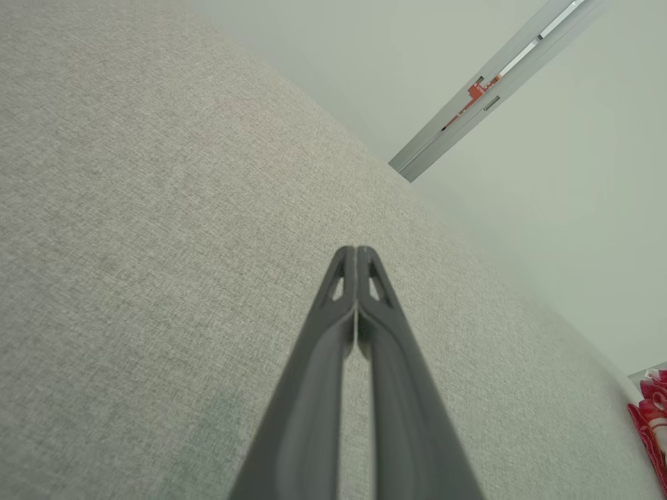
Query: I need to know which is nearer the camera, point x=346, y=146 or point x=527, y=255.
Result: Point x=346, y=146, it seems.
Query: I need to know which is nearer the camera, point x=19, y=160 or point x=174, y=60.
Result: Point x=19, y=160, it seems.
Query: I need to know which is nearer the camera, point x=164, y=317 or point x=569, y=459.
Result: Point x=164, y=317, it seems.
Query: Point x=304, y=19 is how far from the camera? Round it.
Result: It's about 61 cm away.
